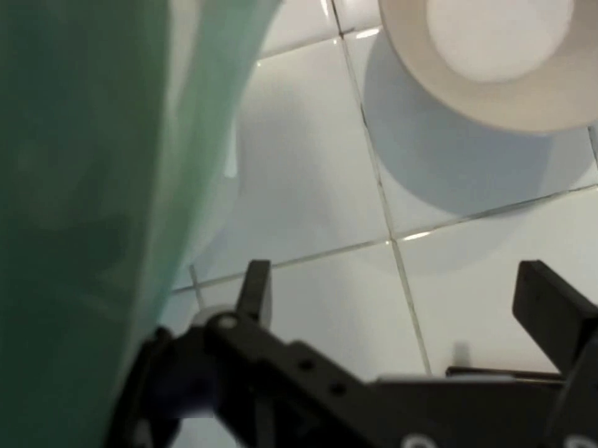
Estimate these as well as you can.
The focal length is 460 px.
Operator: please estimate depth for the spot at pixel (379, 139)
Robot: 10 in
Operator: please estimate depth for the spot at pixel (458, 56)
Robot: 9 in
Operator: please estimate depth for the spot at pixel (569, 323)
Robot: 5 in
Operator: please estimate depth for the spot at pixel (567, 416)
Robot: 3 in
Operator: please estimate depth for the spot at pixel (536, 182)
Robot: 9 in
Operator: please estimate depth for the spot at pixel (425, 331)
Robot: 10 in
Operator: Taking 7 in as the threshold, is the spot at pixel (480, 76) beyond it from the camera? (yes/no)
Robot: yes
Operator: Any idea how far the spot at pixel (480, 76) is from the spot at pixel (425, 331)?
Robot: 5 in
